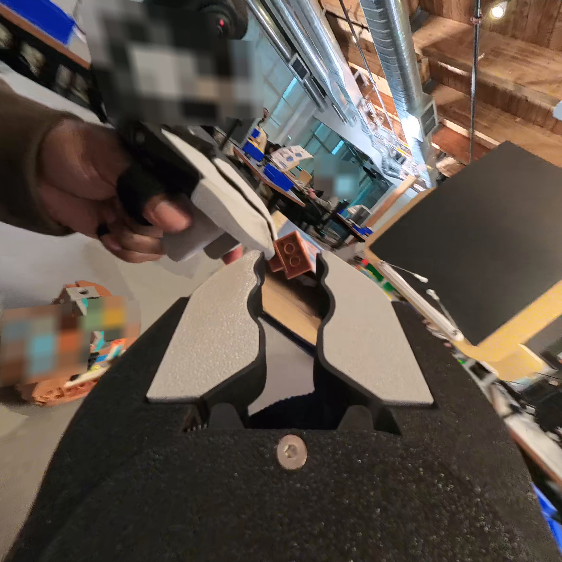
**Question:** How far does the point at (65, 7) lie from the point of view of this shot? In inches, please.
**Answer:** About 124.9 inches.

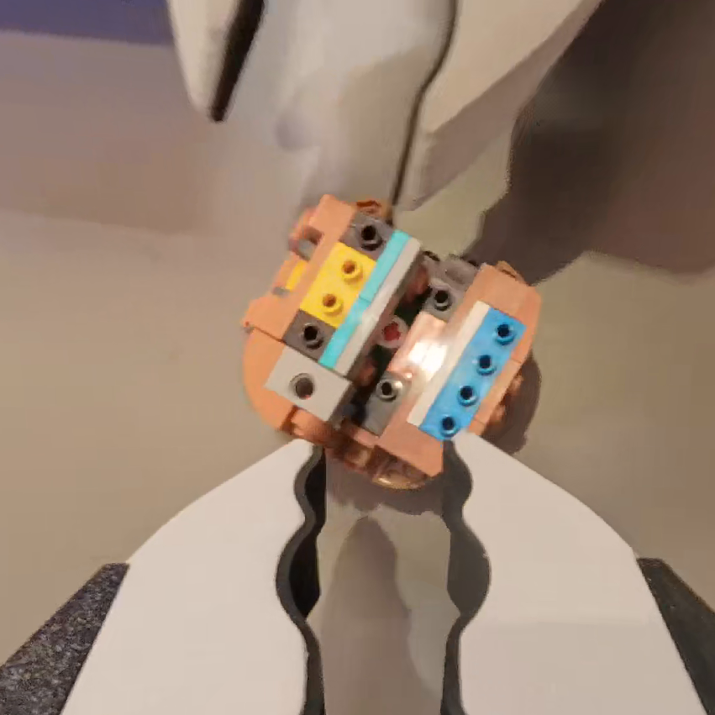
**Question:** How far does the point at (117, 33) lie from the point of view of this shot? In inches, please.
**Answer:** About 9.6 inches.

